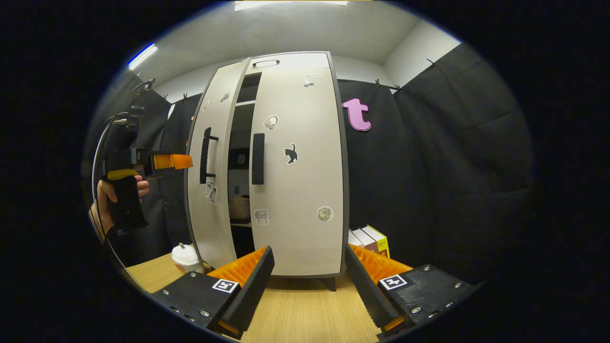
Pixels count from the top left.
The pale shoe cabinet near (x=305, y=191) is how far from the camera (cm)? 39 centimeters
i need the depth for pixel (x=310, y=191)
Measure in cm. 39 centimeters
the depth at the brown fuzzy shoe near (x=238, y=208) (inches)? 16 inches
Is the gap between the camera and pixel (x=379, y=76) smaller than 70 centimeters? Nope
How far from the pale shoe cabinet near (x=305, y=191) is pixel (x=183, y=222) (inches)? 35 inches
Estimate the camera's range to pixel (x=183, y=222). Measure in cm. 70 centimeters
